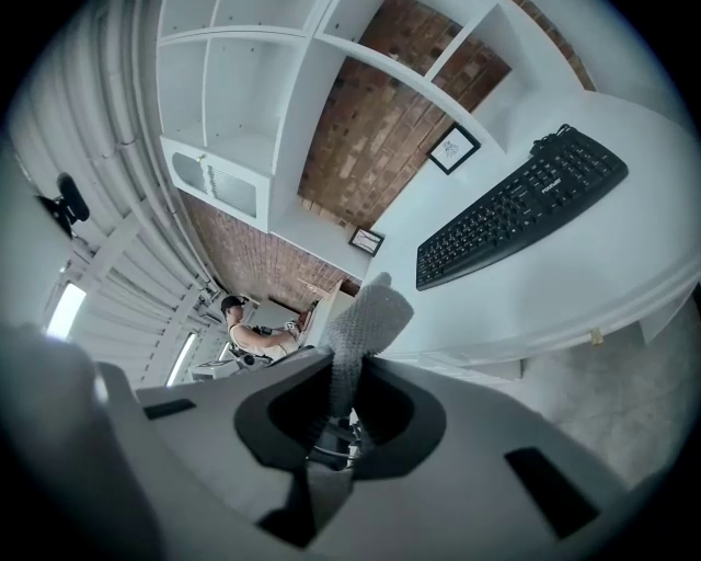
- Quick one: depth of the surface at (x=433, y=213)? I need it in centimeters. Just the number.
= 48.5
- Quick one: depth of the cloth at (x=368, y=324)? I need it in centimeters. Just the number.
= 10.0
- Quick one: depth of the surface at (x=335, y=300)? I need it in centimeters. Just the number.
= 135.0
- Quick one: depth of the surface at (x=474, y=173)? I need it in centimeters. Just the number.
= 35.2
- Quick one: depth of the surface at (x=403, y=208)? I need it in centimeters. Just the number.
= 68.6
